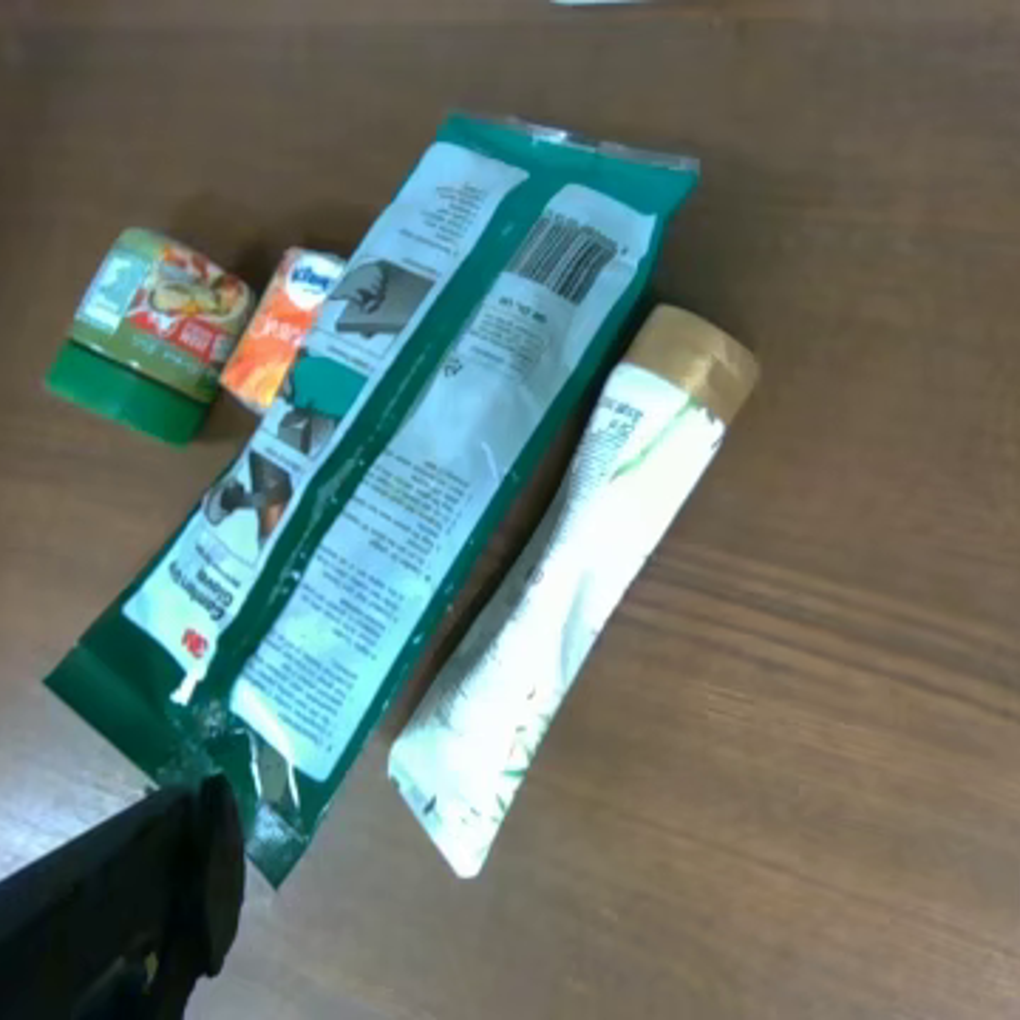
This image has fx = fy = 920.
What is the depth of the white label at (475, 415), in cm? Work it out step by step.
True size: about 23.8 cm
Opposite edges: (275, 744), (607, 200)
Size in the image = sqrt((607 - 275)^2 + (744 - 200)^2) = 637 px
Depth = focal length * true size / size in the image = 920 * 23.8 / 637 = 34.4 cm
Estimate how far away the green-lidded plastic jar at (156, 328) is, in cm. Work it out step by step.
True size: about 8.2 cm
Opposite edges: (116, 420), (192, 249)
Size in the image = sqrt((192 - 116)^2 + (420 - 249)^2) = 187 px
Depth = focal length * true size / size in the image = 920 * 8.2 / 187 = 40.3 cm
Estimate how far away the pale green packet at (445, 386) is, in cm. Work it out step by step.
True size: about 29.9 cm
Opposite edges: (164, 780), (616, 149)
Size in the image = sqrt((616 - 164)^2 + (780 - 149)^2) = 776 px
Depth = focal length * true size / size in the image = 920 * 29.9 / 776 = 35.4 cm
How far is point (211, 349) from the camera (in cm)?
41.7
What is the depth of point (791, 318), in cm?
36.7
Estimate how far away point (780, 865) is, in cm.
31.9
